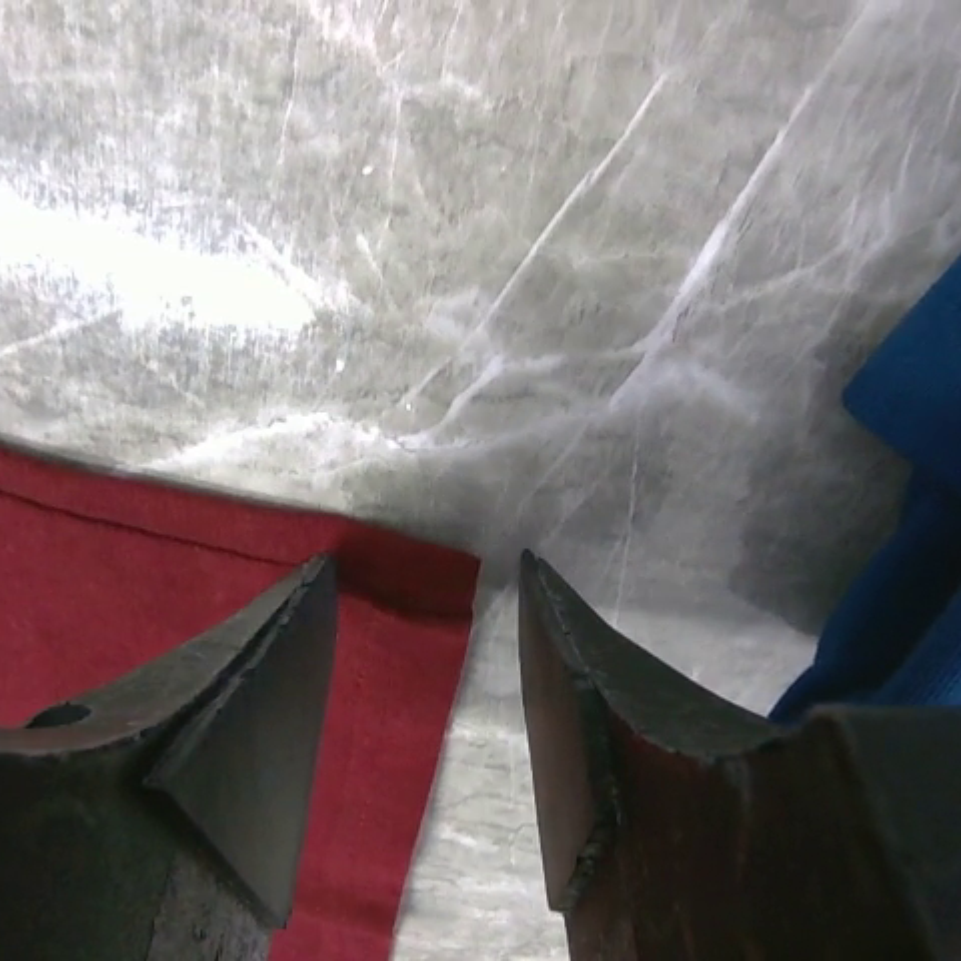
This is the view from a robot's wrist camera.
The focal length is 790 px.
[request] To slide the blue cloth located at <959, 615> to the horizontal centre of the photo, which way should it move, right or left?
[reply] left
[request] Does the part of the blue cloth located at <959, 615> fall inside the right half of the frame?
[reply] yes
